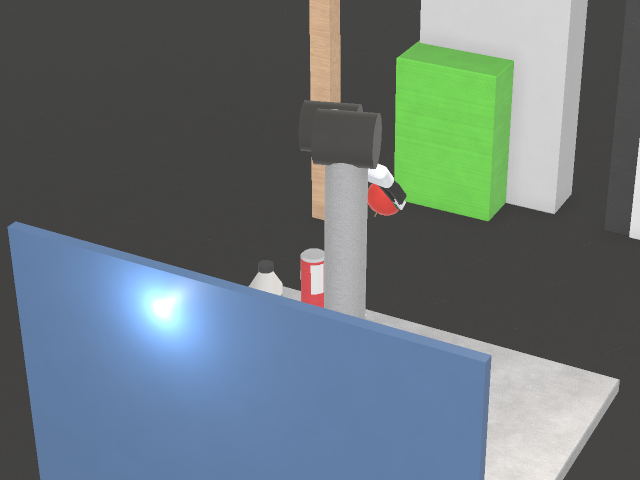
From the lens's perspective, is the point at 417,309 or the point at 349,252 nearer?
the point at 349,252

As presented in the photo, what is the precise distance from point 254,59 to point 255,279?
142.11 inches

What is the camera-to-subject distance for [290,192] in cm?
524.2

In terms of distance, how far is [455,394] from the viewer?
200.5cm

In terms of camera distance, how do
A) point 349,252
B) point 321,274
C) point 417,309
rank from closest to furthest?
point 349,252
point 321,274
point 417,309

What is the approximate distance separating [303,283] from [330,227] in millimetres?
633

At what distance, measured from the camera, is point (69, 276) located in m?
2.276

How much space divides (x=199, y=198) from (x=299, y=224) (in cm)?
40.8

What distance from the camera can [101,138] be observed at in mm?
5648

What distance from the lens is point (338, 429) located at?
7.025 ft

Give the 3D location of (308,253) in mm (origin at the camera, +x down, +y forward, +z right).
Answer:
(27, 2886, -23)

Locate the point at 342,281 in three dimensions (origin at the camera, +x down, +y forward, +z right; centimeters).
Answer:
(6.5, 230.5, 3.5)

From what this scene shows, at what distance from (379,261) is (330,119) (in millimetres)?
2622

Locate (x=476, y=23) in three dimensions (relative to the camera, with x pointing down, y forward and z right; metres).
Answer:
(-0.721, 4.896, 0.521)

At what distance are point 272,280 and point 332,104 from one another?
19.45 inches

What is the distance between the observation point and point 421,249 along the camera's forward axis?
487.7cm

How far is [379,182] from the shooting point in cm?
256.2

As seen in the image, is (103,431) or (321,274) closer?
(103,431)

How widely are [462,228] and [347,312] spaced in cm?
271.1

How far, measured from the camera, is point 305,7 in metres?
6.870

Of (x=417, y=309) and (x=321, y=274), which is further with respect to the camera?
(x=417, y=309)

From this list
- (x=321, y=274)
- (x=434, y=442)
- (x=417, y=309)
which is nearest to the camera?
(x=434, y=442)

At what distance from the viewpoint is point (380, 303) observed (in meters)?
4.584
